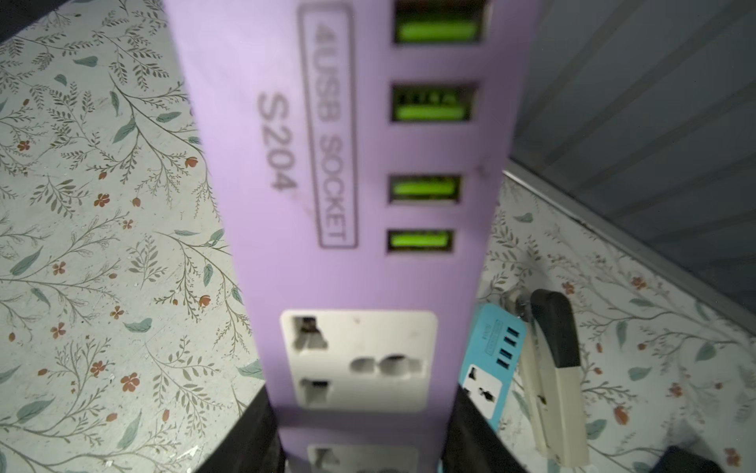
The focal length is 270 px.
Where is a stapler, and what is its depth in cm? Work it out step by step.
Pixel: (549, 357)
Opposite edges: (523, 384), (580, 371)
Size in the image = sqrt((580 - 523)**2 + (384 - 371)**2) = 58 px
True size ~ 5.5 cm
Distance = focal length * true size / size in the image = 270 * 5.5 / 58 = 25.6 cm
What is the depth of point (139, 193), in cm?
31.7
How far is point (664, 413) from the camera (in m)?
0.284
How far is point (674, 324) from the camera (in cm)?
31.2
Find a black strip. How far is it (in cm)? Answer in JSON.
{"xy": [655, 74], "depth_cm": 23.2}
